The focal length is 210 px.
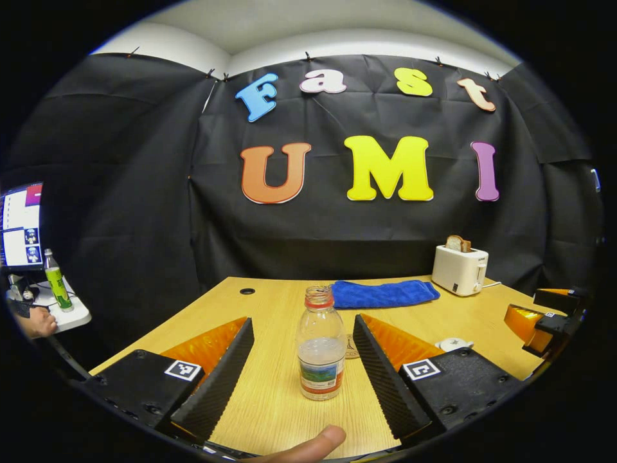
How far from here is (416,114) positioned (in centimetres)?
65.3

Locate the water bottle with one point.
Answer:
(321, 347)

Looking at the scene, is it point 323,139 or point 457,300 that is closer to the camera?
point 457,300

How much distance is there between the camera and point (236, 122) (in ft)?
2.577

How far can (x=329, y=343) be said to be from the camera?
0.168 metres

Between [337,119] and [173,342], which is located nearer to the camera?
[173,342]

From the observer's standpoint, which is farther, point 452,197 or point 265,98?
point 265,98

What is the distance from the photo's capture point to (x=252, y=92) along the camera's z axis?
78.1 centimetres

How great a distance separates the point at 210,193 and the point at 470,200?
1063 millimetres

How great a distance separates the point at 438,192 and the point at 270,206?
655 mm

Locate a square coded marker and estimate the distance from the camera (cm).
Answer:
[183,369], 6.0 cm

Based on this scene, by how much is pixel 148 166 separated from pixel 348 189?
79.4 cm

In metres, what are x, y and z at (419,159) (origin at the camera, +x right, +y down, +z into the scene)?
(0.428, -0.316, 0.660)

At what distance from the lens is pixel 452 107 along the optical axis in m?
0.566

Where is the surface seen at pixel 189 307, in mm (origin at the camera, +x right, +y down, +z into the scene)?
(-328, 238, 458)

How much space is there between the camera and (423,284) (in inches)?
21.97

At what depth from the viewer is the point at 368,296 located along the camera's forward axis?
1.733ft

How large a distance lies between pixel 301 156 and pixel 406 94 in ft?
2.058

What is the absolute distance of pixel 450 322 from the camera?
1.187 feet
